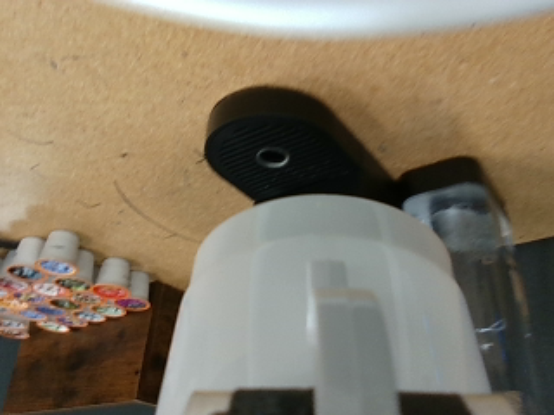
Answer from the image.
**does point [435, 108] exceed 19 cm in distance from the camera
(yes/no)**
yes

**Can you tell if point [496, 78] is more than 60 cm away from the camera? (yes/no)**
no

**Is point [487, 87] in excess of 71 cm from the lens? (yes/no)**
no

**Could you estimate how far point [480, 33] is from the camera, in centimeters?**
36.7 cm

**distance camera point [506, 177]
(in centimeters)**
51.6 cm

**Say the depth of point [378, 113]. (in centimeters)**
44.2 cm

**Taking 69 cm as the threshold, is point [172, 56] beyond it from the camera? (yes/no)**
no

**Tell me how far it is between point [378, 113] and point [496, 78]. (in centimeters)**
9.3 cm

